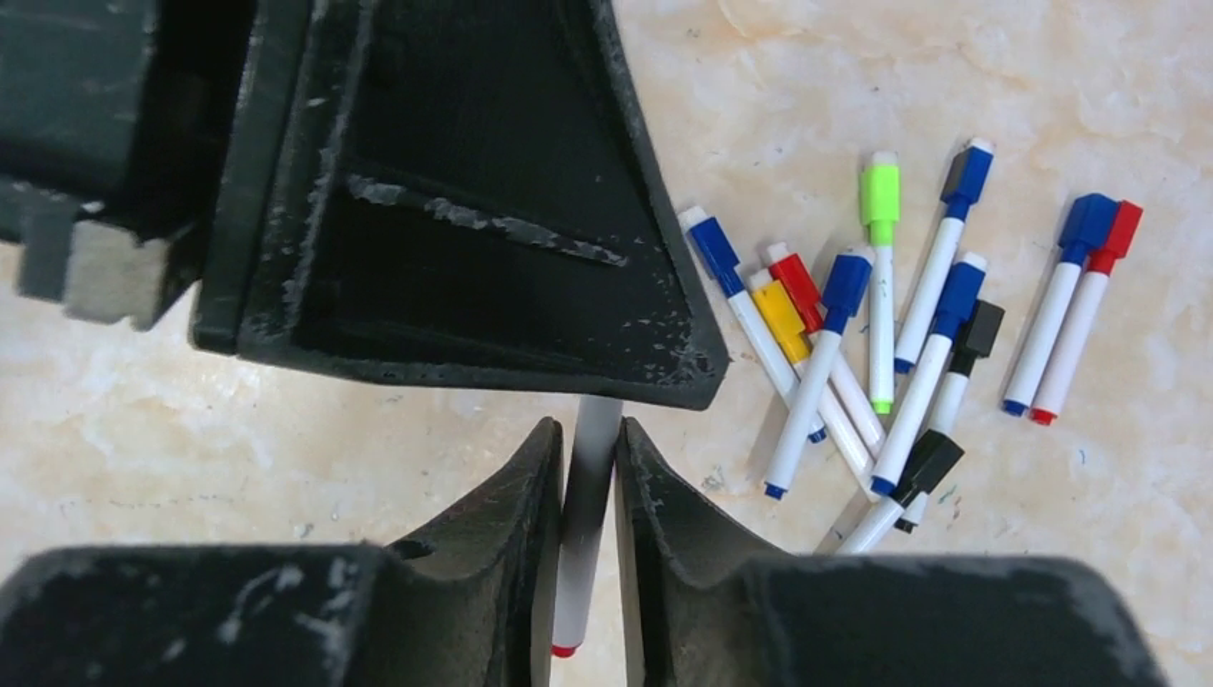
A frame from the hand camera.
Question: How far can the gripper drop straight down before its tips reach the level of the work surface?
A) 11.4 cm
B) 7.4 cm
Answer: A

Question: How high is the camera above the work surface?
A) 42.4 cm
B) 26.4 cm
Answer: B

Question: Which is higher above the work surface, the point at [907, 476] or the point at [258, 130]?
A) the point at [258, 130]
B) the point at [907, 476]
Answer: A

